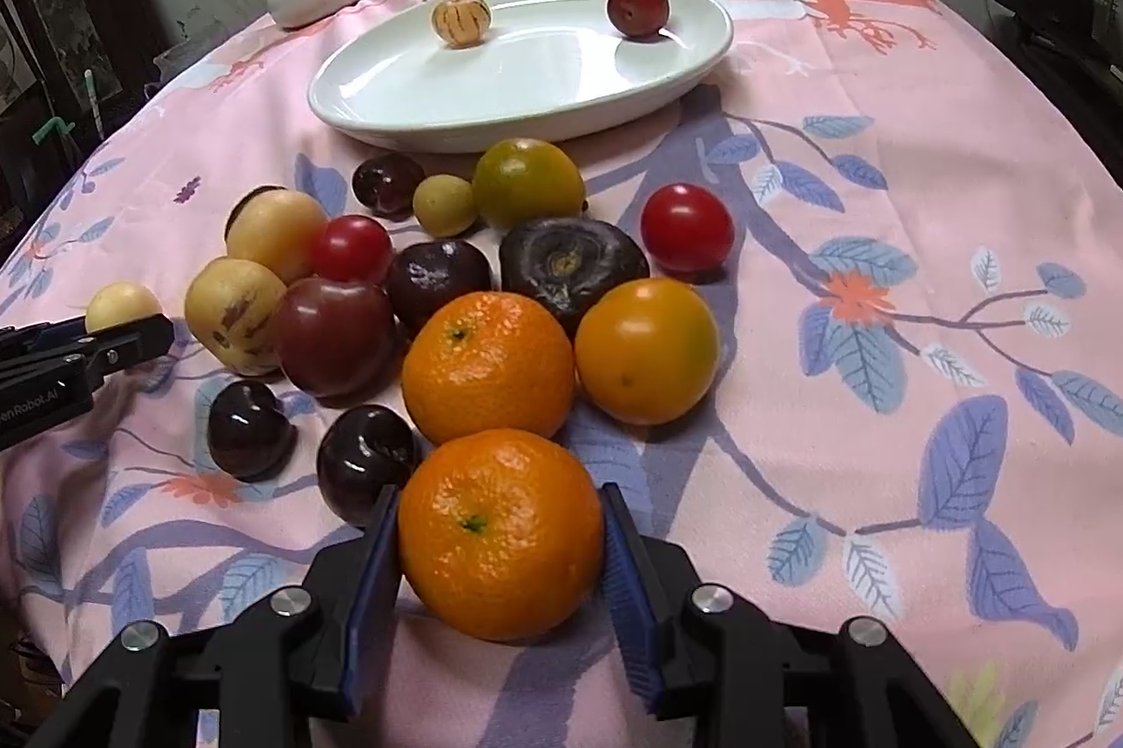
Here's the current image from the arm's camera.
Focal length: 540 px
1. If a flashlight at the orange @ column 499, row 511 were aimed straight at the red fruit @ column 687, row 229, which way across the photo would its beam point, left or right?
Right
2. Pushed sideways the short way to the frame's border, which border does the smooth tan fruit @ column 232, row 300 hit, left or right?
Left
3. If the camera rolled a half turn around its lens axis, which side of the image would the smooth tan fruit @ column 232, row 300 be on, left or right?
Right
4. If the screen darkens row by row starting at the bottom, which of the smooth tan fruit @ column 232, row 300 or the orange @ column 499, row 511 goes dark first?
The orange
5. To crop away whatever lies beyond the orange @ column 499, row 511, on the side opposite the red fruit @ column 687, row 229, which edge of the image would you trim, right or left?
Left
